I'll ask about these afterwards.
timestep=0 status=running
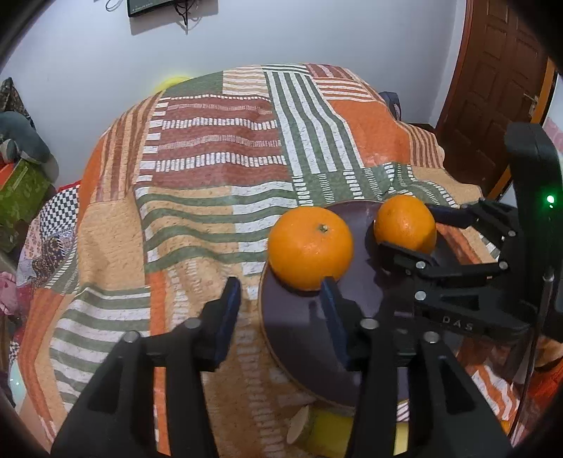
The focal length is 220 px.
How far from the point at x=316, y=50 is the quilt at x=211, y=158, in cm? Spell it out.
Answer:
one hundred twelve centimetres
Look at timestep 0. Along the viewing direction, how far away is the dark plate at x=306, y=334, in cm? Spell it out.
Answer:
fifteen centimetres
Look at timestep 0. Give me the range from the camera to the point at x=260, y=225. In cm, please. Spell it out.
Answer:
twenty-two centimetres
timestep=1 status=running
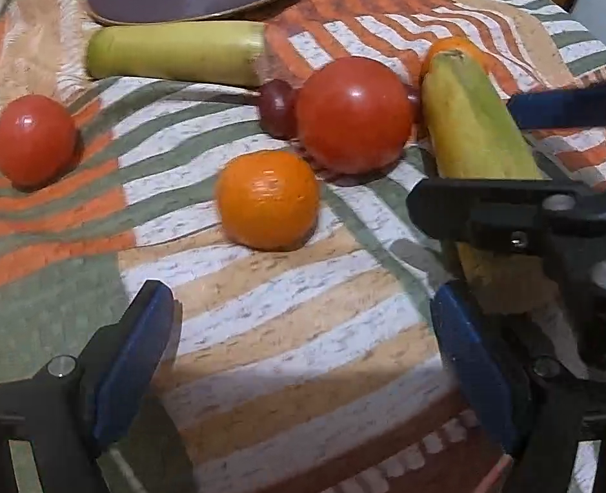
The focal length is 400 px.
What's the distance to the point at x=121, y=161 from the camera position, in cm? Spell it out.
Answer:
seventeen centimetres
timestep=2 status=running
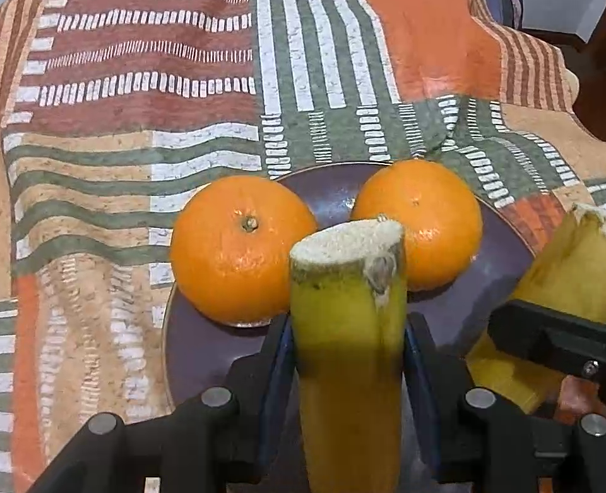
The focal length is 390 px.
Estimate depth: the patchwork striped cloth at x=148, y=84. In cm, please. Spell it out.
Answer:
twenty-four centimetres
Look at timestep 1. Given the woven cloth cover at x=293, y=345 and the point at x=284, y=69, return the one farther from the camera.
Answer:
the point at x=284, y=69
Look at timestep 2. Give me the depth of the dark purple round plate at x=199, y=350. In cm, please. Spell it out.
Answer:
seventeen centimetres
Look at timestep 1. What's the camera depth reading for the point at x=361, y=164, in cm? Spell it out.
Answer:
fifteen centimetres
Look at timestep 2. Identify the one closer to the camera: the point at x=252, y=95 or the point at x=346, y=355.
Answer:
the point at x=346, y=355
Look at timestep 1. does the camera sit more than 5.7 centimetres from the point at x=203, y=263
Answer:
yes
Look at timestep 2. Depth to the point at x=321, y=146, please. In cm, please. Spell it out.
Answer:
twenty-six centimetres
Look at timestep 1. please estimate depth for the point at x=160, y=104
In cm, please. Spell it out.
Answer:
eighteen centimetres
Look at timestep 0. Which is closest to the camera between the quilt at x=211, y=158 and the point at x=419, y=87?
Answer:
the quilt at x=211, y=158
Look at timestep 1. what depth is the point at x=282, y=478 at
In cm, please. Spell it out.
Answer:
ten centimetres
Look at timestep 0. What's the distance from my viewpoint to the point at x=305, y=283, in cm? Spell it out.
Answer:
fifteen centimetres
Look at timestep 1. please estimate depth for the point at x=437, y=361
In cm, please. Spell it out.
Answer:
eleven centimetres
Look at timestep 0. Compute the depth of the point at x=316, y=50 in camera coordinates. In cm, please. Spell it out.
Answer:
eighty-eight centimetres
